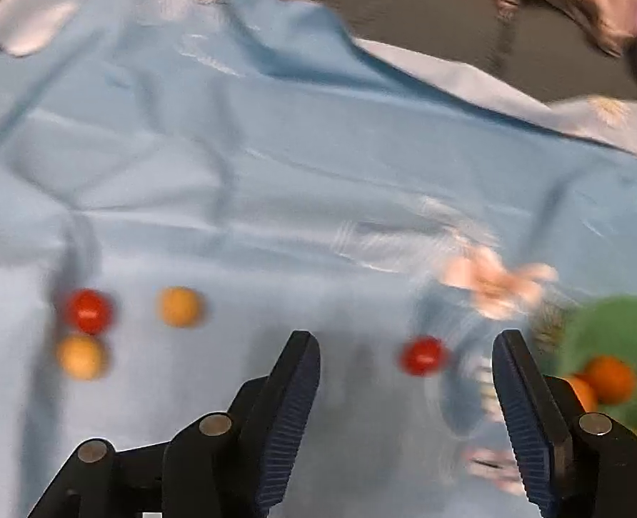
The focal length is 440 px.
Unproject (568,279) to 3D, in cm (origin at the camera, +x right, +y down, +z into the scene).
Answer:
(23.7, 2.2, 37.3)

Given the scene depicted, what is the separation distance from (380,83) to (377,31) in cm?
6.7

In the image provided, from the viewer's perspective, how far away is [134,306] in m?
0.270

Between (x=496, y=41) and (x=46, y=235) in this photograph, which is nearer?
(x=46, y=235)

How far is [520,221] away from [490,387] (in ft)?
0.727

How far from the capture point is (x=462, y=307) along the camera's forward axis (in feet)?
0.938

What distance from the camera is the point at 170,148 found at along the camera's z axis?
32.5 cm

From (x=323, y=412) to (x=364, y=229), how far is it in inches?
5.14

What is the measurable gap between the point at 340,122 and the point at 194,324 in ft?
0.924

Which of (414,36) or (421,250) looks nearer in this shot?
(421,250)

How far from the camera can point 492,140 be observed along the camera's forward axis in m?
0.506

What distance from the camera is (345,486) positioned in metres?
0.225

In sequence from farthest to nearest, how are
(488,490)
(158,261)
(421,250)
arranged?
(421,250), (158,261), (488,490)

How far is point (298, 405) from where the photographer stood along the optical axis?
0.323 feet

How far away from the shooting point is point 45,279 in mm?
227

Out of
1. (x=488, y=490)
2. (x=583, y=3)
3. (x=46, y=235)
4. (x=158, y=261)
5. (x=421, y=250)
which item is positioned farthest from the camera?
(x=583, y=3)

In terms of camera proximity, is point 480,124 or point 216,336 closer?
point 216,336

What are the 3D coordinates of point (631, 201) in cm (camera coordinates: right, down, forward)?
(43.7, -7.7, 50.2)

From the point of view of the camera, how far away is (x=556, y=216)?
0.407 meters

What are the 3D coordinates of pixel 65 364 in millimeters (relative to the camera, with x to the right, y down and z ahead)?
(-150, 62, 221)

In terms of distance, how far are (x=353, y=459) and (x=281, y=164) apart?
0.249m

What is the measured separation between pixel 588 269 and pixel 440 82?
28.9 centimetres

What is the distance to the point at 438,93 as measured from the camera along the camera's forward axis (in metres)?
0.516
